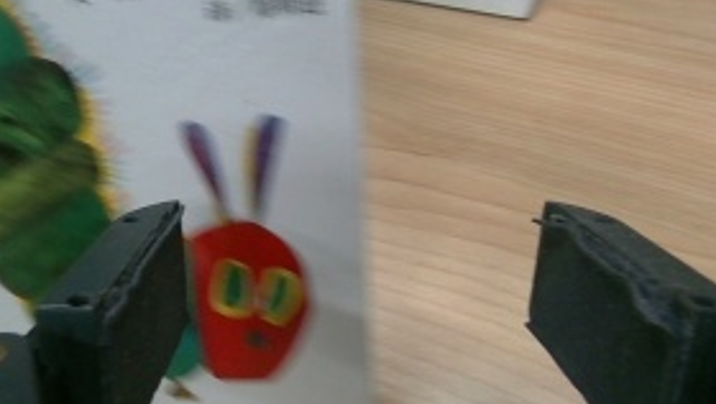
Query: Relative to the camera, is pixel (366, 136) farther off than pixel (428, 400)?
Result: yes
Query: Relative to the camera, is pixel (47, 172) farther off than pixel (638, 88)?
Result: no
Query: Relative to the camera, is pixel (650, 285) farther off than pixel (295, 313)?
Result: no
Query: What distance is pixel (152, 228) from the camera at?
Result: 0.082 meters
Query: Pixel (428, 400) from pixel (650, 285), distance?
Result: 0.086 meters
